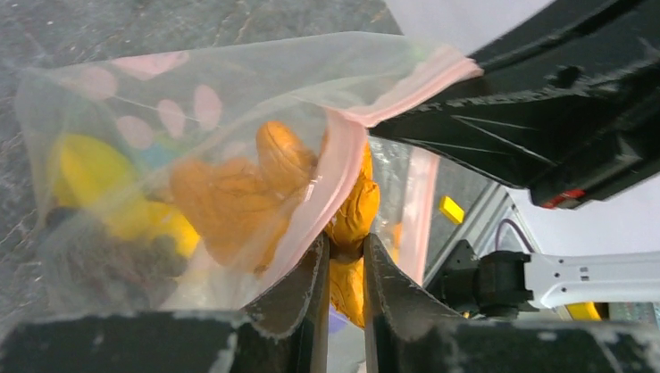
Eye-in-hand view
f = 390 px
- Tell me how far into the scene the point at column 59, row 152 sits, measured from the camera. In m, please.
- Around 0.348 metres.
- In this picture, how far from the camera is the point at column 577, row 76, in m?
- 0.122 metres, roughly.
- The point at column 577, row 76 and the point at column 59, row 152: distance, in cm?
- Roughly 38.8 centimetres in a straight line.
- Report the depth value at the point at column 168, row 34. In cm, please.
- The depth is 43.9 centimetres.
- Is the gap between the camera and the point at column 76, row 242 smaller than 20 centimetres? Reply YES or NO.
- NO.
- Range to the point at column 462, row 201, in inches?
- I'd say 27.1 inches.
